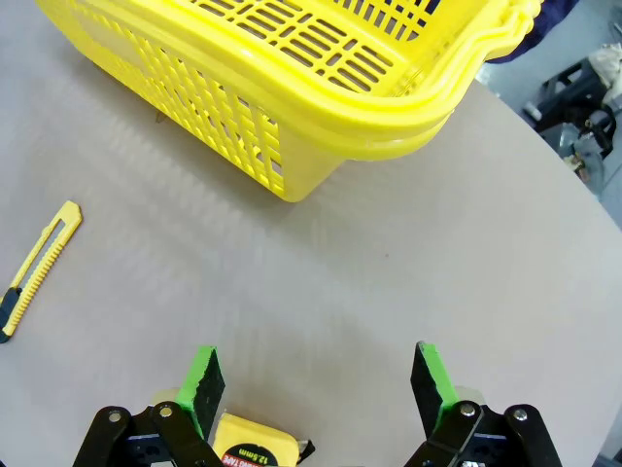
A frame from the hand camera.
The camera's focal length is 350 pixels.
With point x=179, y=30 set to zero depth, point x=169, y=125 sits at 19.2 cm.
Point x=363, y=263 appears at a camera distance of 26.6 cm.
Of the pair point x=207, y=452 and point x=118, y=275, the one farther out is point x=118, y=275.
Point x=247, y=369 and point x=207, y=452 are 17.1 cm apart.
The image puts point x=247, y=369 at a depth of 23.8 cm.
From the viewpoint of this photo, point x=462, y=51 is 7.9 cm away.
